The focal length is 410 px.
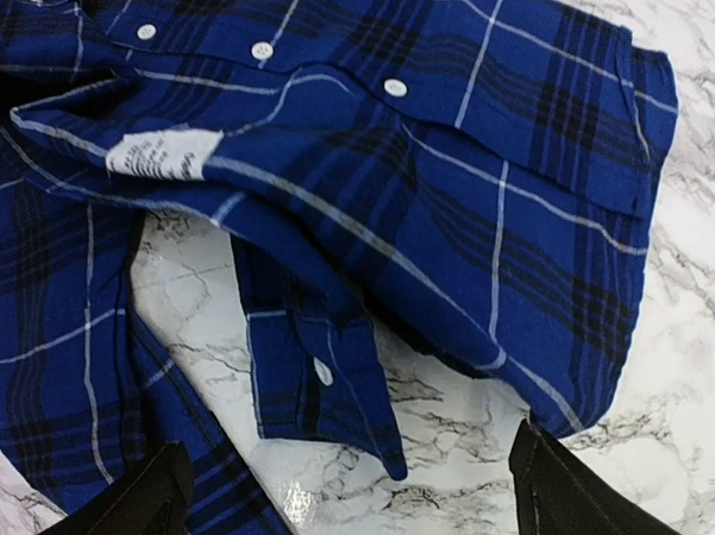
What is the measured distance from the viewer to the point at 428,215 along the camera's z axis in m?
0.141

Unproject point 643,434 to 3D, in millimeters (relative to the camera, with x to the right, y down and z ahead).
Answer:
(156, 91, 173)

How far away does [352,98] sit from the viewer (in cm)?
18.0

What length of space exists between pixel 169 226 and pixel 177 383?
83 millimetres

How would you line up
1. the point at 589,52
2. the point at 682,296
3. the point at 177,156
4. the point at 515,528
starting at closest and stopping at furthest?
the point at 177,156, the point at 515,528, the point at 682,296, the point at 589,52

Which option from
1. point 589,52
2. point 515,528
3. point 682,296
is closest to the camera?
point 515,528

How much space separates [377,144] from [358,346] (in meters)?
0.072

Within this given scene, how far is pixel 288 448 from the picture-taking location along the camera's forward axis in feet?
0.580

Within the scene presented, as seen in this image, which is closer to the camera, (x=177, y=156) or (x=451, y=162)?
(x=177, y=156)

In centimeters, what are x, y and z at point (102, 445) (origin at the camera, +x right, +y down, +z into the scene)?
(-11.8, 8.4, 15.4)

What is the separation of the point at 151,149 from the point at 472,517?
20.8 centimetres

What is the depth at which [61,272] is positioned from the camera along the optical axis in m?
0.192

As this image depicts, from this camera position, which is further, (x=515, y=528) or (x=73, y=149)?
(x=515, y=528)

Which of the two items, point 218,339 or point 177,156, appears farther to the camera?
point 218,339

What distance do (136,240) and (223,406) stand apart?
3.93 inches

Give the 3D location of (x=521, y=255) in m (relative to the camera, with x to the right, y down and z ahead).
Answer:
(0.074, -0.005, 0.174)

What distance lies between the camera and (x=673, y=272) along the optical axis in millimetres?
193

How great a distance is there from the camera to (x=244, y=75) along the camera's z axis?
209 millimetres

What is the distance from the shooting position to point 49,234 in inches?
7.80

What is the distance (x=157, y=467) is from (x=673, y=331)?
25.1 centimetres

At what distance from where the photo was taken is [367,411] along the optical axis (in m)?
0.121

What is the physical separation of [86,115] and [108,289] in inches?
3.97

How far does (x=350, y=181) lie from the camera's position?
0.120 meters
